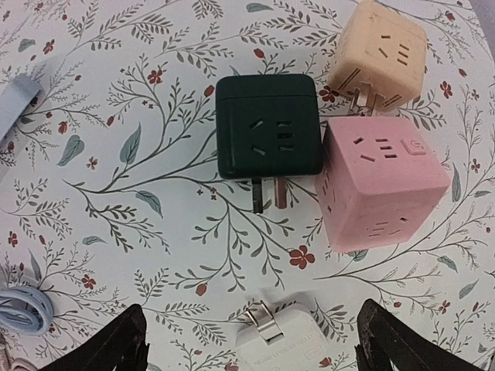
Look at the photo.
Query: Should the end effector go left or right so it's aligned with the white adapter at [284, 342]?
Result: right
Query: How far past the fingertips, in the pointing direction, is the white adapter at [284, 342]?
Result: 0.045 metres
